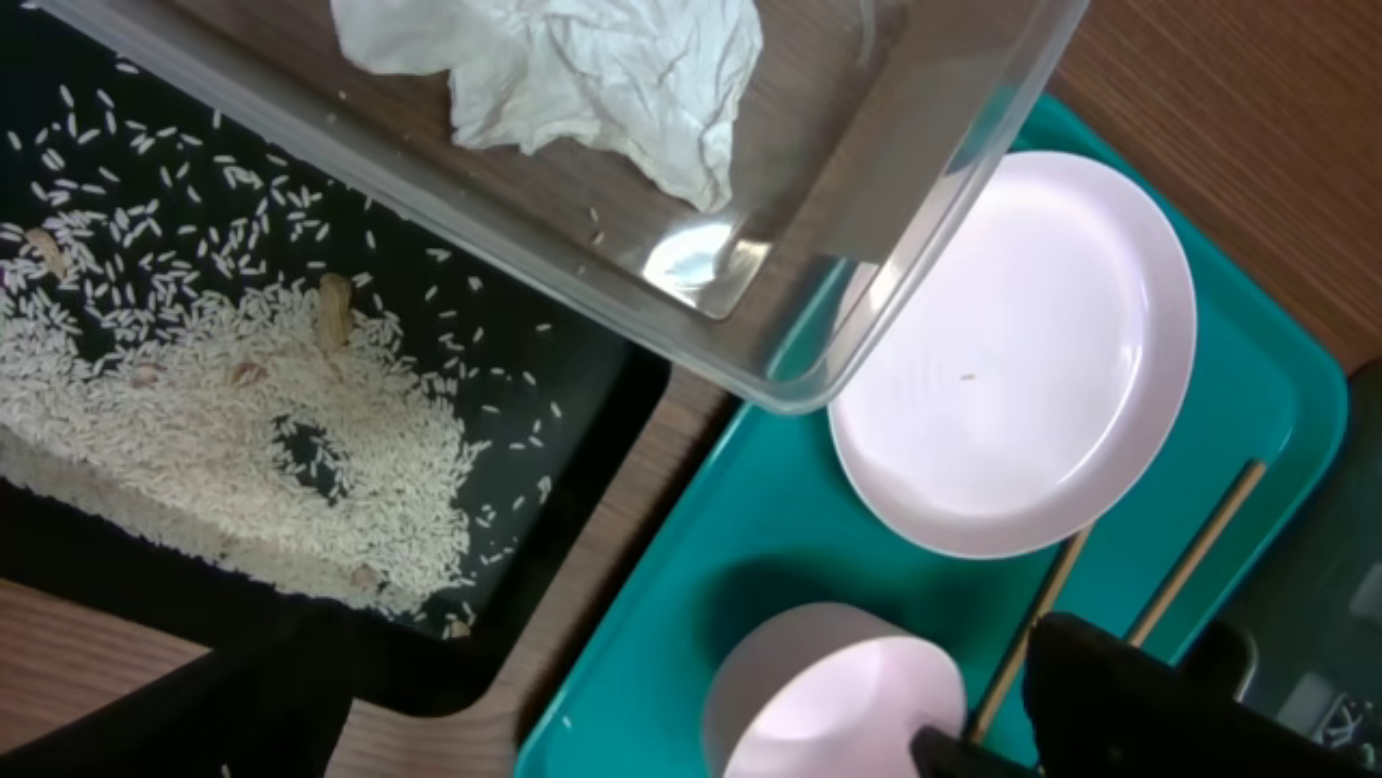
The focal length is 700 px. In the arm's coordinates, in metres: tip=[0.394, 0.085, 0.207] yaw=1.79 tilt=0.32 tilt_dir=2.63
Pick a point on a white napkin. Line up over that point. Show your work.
White napkin: pixel (616, 74)
Spot straight below the gripper: (581, 364)
Offset right in the image ≈ 0.014 m
Offset up in the image ≈ 0.113 m
Image right, in the arm's axes = (cos(yaw), sin(yaw)) = (cos(1.79), sin(1.79)) = (-0.217, 0.976)
Image up, in the arm's axes = (-sin(yaw), cos(yaw)) = (-0.976, -0.217)
Move = offset right × image right + offset up × image up = 0.014 × (-0.217, 0.976) + 0.113 × (-0.976, -0.217) = (-0.113, -0.011) m
Goal = tip + move = (0.394, 0.085) + (-0.113, -0.011) = (0.281, 0.074) m
Length of the move = √((-0.113)² + (-0.011)²) = 0.114 m
Lined up to begin with (within 0.02 m)? 0.114 ≥ 0.02, so no
